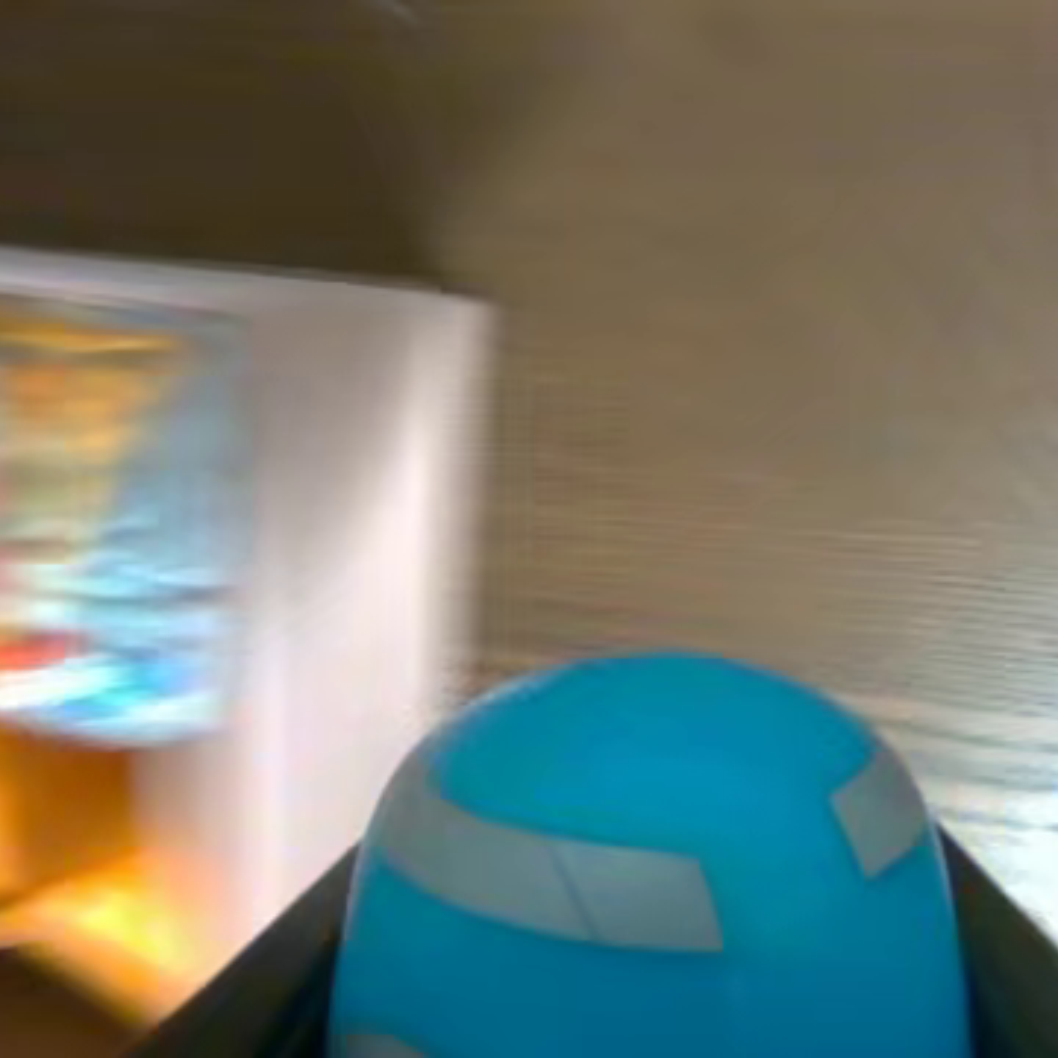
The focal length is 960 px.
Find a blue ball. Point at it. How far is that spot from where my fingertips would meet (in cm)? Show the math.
Where the fingertips would meet: at (618, 875), depth ≈ 9.5 cm
Blue ball: at (650, 883), depth ≈ 6.1 cm
Ahead = object depth − fingertip depth = 6.1 − 9.5 = -3.4 cm
Right of the fingertips ≈ 0.2 cm
Down from the fingertips ≈ -1.2 cm
Straight-line distance = √(ahead² + right² + down²) = √((-3.4)² + 0.2² + (-1.2)²) = 3.6 cm
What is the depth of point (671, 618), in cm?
22.6
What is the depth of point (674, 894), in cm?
6.1
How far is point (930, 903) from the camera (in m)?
0.07
